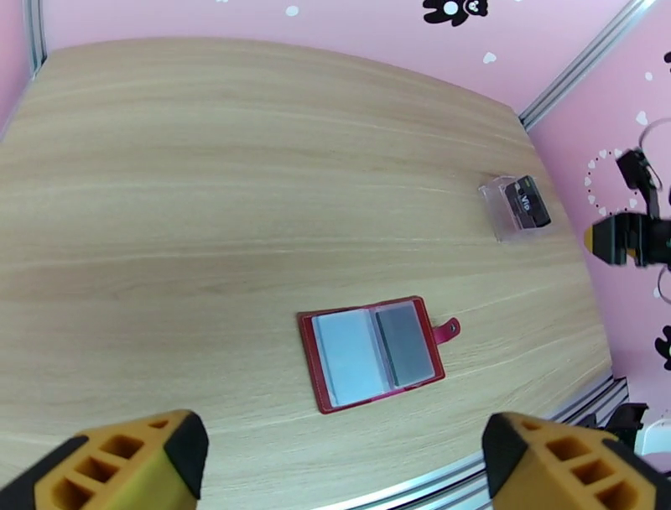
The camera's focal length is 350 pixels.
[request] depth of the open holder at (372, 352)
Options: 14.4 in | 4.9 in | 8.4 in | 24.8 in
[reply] 14.4 in
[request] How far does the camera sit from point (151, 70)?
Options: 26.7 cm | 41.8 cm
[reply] 41.8 cm
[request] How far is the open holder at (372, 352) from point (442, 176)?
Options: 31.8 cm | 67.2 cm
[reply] 31.8 cm
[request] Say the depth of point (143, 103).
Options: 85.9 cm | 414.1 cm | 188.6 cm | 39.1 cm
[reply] 39.1 cm
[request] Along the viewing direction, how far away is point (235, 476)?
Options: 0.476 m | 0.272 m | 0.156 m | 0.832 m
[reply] 0.272 m
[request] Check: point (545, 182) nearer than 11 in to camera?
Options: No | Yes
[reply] No
